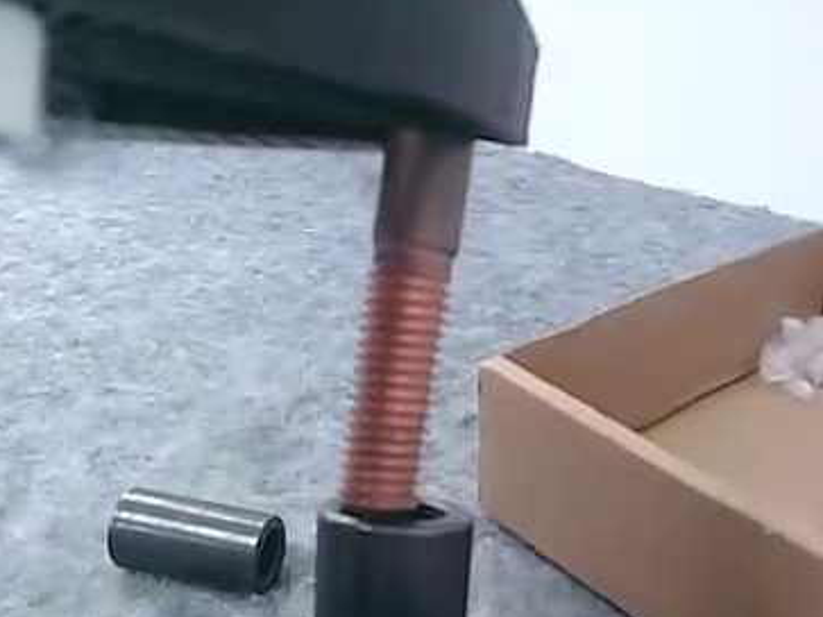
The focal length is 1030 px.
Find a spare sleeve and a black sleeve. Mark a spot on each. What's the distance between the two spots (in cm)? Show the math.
Spare sleeve: at (200, 538), depth ≈ 20.6 cm
Black sleeve: at (393, 613), depth ≈ 11.4 cm
Offset across the image ≈ 4.0 cm
Depth offset = 20.6 - 11.4 = 9.2 cm
Straight-line distance = sqrt(offset across the image^2 + depth offset^2) = sqrt(4.0^2 + 9.2^2) = 10.0 cm
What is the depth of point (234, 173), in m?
0.426
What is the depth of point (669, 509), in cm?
18.6
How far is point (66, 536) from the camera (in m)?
0.227
